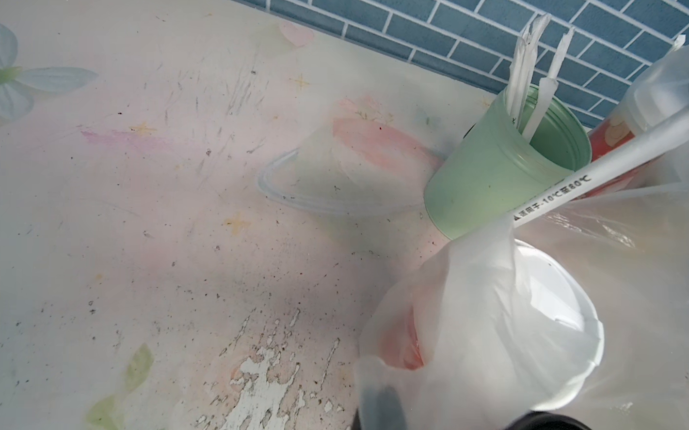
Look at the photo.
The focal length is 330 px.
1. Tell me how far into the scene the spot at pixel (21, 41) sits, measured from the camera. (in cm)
36.1cm.
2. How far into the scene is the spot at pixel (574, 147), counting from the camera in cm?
29.3cm.
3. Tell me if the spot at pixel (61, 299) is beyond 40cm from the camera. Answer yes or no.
No.
